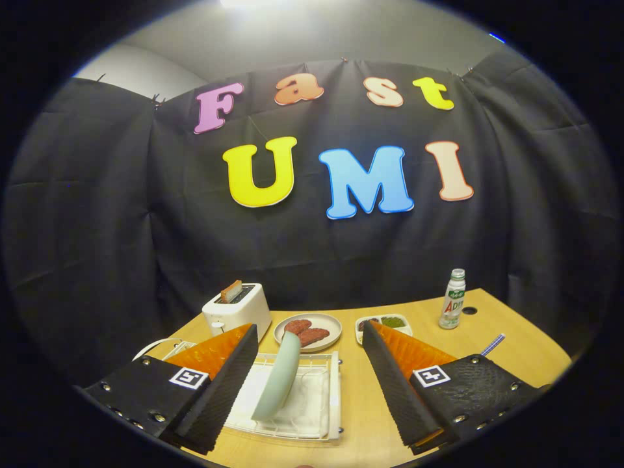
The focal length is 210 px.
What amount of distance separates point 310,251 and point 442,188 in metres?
0.607

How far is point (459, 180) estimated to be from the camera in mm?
699

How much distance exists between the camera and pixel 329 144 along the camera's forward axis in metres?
0.763

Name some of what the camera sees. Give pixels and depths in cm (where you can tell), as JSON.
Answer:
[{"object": "plate", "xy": [279, 377]}, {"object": "dish rack", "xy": [327, 416]}, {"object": "small bottle", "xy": [453, 299], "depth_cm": 41.7}]

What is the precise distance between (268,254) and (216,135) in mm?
660

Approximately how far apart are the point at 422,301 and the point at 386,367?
26.52 inches

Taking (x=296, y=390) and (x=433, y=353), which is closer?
(x=433, y=353)

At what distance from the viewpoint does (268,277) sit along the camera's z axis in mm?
819

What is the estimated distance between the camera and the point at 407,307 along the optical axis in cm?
61.8

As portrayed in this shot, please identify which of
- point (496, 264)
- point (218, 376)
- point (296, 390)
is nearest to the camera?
point (218, 376)

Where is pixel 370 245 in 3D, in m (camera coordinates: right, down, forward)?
(0.217, 0.048, 0.775)

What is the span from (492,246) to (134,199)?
5.313 feet

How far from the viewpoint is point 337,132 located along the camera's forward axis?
29.74 inches

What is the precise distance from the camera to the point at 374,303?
30.94 inches

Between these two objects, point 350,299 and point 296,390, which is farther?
point 350,299

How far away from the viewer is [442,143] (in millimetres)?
699

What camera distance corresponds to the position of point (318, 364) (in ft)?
1.288

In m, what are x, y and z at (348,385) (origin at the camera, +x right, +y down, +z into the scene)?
(0.073, 0.351, 0.323)
